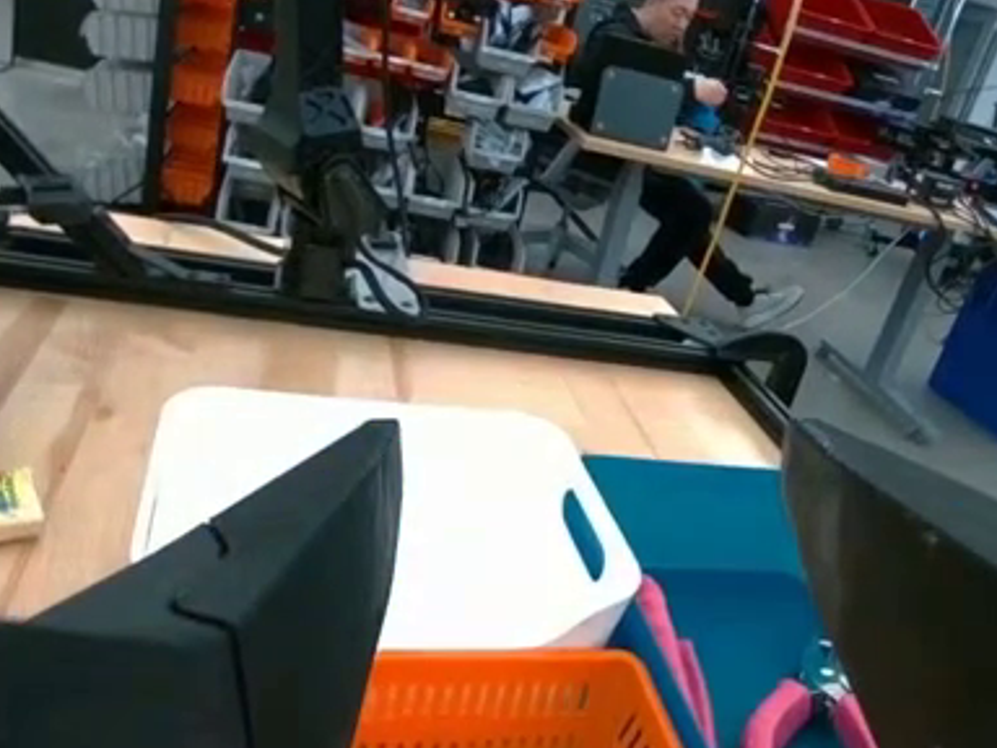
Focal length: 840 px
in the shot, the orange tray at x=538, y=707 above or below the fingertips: below
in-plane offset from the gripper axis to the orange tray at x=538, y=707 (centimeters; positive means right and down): (0.1, 20.2)
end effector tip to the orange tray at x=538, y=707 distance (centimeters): 25.4
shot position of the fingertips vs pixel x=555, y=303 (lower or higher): lower
